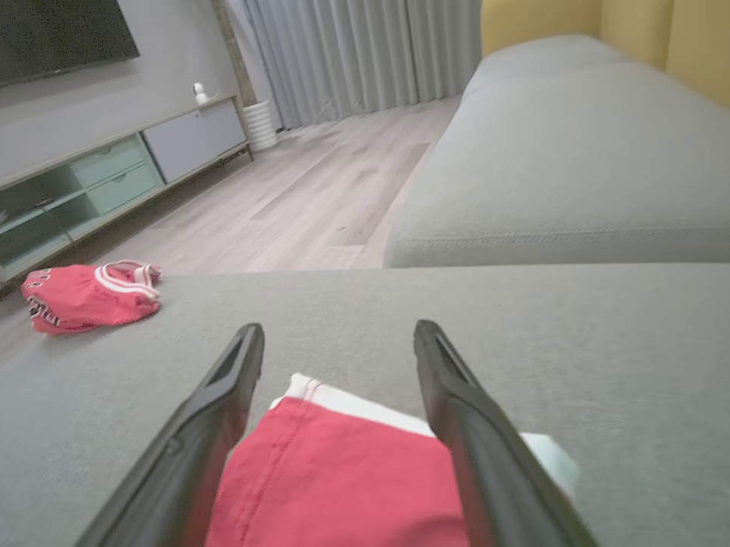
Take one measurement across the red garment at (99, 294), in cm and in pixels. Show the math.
Real size ≈ 15.5 cm
Edges: (30, 304), (153, 288)
Size in the image = √((153 - 30)² + (304 - 288)²) = 124 px
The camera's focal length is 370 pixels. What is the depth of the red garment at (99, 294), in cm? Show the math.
Depth = focal length × real size / size in the image = 370 × 15.5 / 124 = 46.2 cm
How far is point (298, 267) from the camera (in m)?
1.31
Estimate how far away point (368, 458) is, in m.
0.16
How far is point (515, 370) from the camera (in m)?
0.24
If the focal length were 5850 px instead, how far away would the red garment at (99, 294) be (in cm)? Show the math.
Depth = focal length × real size / size in the image = 5850 × 15.5 / 124 = 731.2 cm
